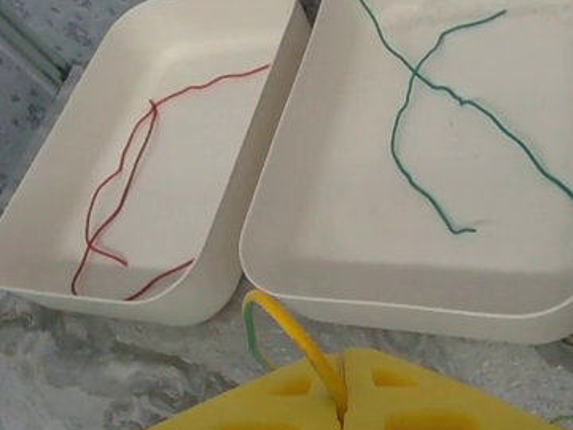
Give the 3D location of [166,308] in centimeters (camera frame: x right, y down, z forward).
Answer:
(-9.3, 7.1, 50.2)

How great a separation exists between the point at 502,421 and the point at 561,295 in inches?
15.13

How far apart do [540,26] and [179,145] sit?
0.386 m

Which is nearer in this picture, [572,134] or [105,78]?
[572,134]

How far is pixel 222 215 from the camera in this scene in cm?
50.1

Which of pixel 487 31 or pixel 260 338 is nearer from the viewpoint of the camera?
pixel 260 338

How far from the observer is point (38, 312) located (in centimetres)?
65.0

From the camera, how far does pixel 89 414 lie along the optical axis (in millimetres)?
556

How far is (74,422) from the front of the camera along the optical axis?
22.07 inches

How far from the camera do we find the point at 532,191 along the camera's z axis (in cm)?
46.3

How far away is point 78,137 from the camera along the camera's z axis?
68.8 cm

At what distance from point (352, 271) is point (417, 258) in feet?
0.178

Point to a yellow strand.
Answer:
(296, 333)

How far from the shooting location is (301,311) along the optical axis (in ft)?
1.540

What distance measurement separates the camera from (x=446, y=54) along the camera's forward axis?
57.0 centimetres

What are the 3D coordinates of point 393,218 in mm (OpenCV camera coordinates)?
(88, 3, 509)

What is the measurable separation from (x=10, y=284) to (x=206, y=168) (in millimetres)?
209

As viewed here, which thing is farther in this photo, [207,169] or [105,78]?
[105,78]
